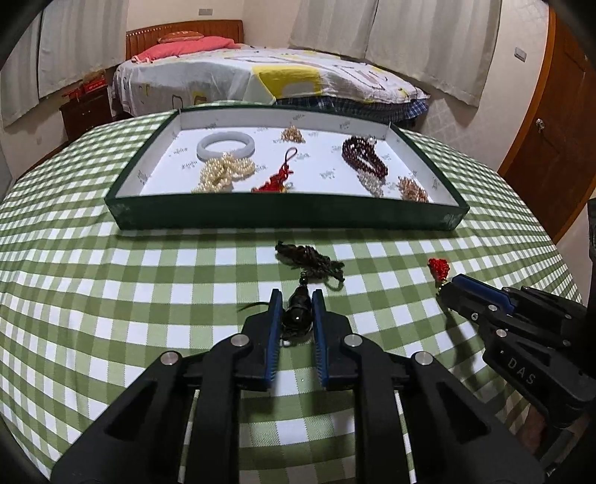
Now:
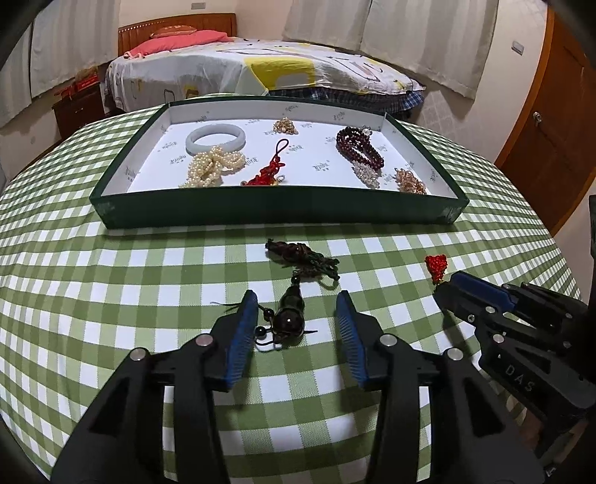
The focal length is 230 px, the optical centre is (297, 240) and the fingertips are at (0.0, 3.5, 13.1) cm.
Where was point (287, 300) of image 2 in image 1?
[296, 299]
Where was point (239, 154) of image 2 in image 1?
[249, 161]
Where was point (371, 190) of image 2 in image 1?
[375, 198]
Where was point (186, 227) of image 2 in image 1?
[198, 230]
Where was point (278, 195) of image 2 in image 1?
[287, 201]
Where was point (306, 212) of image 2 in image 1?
[313, 218]
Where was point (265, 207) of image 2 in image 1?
[274, 213]
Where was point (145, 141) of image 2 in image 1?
[157, 146]
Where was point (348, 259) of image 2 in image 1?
[352, 263]
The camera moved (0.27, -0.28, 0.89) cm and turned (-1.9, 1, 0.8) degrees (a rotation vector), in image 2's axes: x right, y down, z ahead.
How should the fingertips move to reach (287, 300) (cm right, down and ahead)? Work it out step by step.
In image 1: (296, 299)
Lens distortion: small
With the camera's turn undone = (296, 299) rotated by (1.9, -1, -0.8) degrees = (293, 291)
Disparity in y = 291 - 300 = -9 px, too small to triangulate
Estimated depth ~ 12.0 cm
Right of the camera = (x - centre x) * depth / focal length = (287 - 297) * 12.0 / 230 = -0.5 cm
Down from the camera = (y - centre y) * depth / focal length = (300 - 240) * 12.0 / 230 = 3.1 cm
Offset = (right, down, depth) - fingertips = (-0.5, 3.1, 12.0) - (0.0, 3.5, 13.1) = (-0.5, -0.4, -1.1) cm
Between the fingers? yes
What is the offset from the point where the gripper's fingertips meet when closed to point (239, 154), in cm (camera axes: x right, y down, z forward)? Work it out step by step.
In image 1: (249, 161)
Lens distortion: small
With the camera's turn undone = (249, 161) rotated by (1.9, -1, -0.8) degrees = (243, 153)
Disparity in x = 243 - 239 = 4 px, too small to triangulate
Estimated depth ~ 20.5 cm
Right of the camera ~ -5.6 cm
Down from the camera ~ -8.3 cm
Offset = (right, down, depth) - fingertips = (-5.6, -8.3, 20.5) - (0.0, 3.5, 13.1) = (-5.6, -11.8, 7.4) cm
Between the fingers? no
